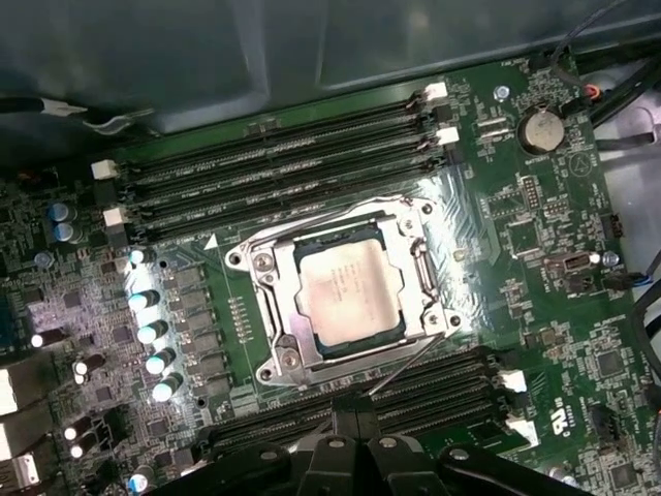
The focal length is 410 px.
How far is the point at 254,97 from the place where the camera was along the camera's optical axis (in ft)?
0.590

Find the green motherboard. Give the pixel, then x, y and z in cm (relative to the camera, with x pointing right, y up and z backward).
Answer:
[538, 218], at (10.5, 1.7, -20.4)

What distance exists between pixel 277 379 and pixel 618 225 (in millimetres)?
185

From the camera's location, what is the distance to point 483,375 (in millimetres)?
196

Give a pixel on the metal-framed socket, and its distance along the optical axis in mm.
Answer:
(271, 310), 188 mm

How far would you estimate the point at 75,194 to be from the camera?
0.602 feet

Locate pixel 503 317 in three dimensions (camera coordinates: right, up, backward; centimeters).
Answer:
(8.7, -3.2, -20.2)

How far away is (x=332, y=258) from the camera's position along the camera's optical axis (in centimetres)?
18.6

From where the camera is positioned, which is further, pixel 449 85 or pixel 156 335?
pixel 449 85

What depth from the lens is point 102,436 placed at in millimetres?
176

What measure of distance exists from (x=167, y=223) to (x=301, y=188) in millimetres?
63

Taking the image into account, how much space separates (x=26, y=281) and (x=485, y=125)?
8.94 inches

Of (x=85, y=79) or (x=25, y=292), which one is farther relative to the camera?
(x=25, y=292)

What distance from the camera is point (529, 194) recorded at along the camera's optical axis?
204 millimetres

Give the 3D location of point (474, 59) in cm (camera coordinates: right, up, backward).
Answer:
(7.0, 9.3, -19.6)

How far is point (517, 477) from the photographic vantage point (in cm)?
9.1

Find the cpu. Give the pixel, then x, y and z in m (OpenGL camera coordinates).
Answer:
[350, 290], at (0.010, -0.018, -0.187)

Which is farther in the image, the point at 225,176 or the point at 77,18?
the point at 225,176

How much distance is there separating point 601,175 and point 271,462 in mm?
209

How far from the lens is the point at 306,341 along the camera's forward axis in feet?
0.611
